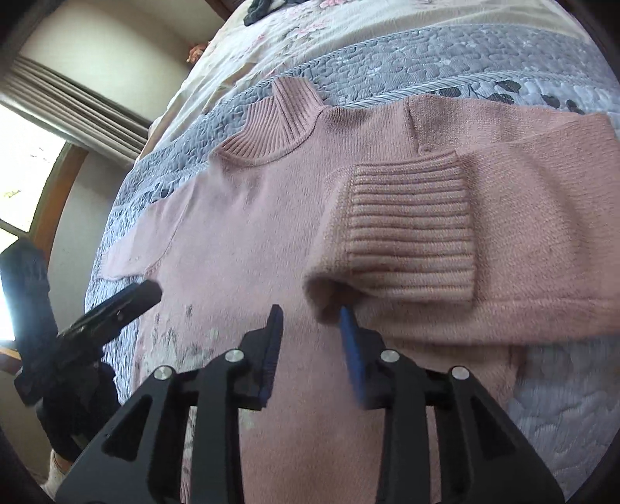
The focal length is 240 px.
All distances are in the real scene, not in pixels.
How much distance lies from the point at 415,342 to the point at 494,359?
49mm

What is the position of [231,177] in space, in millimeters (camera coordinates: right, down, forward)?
(-103, -100, 285)

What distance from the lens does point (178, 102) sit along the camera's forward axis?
0.606 metres

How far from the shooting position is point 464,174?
0.394 ft

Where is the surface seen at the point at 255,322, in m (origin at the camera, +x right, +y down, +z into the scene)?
(-0.047, 0.057, 0.190)

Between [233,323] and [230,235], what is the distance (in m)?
0.100

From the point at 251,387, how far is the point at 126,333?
43.5cm

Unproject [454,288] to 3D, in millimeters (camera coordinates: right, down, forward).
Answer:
(76, 18, 109)

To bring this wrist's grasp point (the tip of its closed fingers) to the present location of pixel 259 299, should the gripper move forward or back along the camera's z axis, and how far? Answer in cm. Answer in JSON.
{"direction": "forward", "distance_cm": 6.7}

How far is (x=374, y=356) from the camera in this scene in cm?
7.9

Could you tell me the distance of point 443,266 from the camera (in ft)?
0.375

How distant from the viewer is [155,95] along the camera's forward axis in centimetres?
110.2

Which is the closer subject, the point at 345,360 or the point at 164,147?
the point at 345,360

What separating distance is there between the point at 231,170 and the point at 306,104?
131mm

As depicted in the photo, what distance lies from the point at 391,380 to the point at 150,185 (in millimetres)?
638

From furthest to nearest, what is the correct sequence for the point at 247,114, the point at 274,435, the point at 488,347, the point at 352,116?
the point at 247,114 > the point at 352,116 > the point at 274,435 > the point at 488,347

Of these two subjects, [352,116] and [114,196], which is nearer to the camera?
[352,116]

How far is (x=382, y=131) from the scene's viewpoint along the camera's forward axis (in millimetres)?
184

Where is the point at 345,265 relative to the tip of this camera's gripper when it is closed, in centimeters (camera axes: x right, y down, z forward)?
(1.7, -3.0, -0.3)

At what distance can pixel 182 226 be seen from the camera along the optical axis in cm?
32.4

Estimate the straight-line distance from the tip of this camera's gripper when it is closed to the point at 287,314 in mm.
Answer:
52

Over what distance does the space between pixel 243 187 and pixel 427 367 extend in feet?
0.871

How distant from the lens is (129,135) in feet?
3.141

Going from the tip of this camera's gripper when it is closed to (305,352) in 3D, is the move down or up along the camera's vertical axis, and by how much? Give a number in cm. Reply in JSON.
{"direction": "down", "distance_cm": 3.2}

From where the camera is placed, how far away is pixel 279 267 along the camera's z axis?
0.197 m

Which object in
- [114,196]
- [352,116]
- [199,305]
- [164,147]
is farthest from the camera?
[114,196]

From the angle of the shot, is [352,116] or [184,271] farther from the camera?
[184,271]
